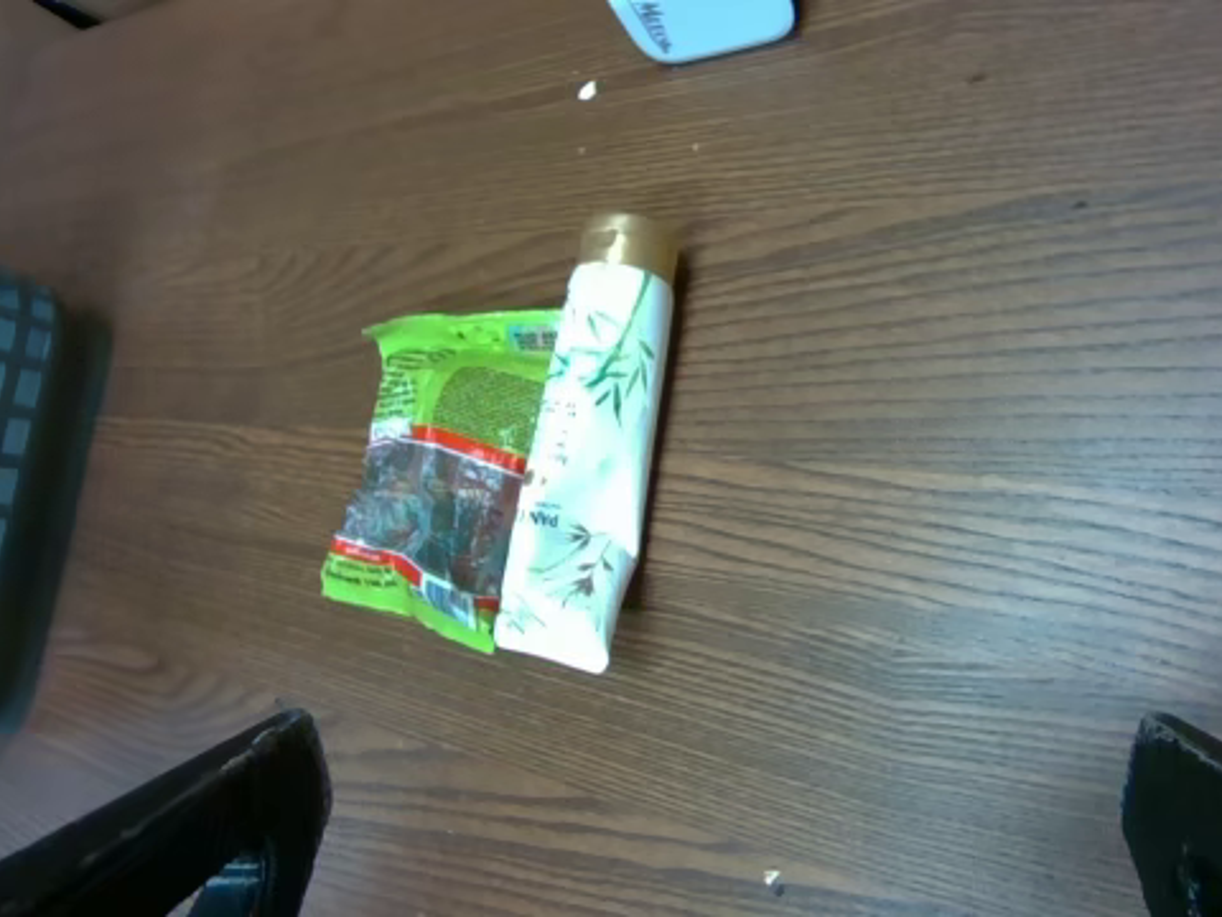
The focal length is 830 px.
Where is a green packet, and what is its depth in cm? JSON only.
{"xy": [418, 543], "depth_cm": 42.0}
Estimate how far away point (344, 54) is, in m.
0.594
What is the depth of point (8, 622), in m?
0.606
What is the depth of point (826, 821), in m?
0.333
